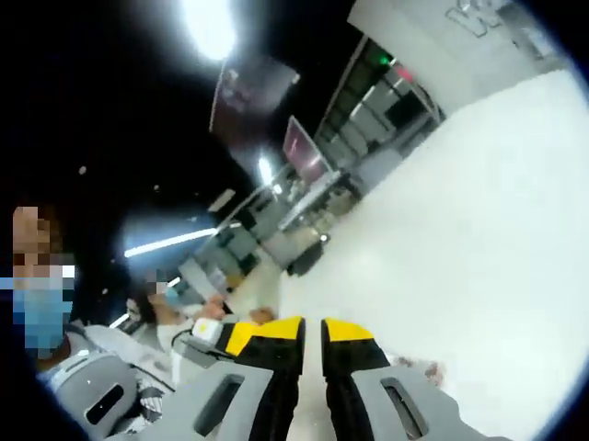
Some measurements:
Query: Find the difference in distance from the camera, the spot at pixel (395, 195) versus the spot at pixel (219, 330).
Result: 34.8 cm.
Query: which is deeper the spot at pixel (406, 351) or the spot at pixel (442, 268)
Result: The spot at pixel (442, 268).
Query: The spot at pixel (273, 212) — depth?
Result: 479.4 cm.
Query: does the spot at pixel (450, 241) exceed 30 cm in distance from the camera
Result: No.
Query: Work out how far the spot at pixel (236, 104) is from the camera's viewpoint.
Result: 62.7 cm.
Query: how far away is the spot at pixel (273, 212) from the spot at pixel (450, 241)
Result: 473.9 cm.
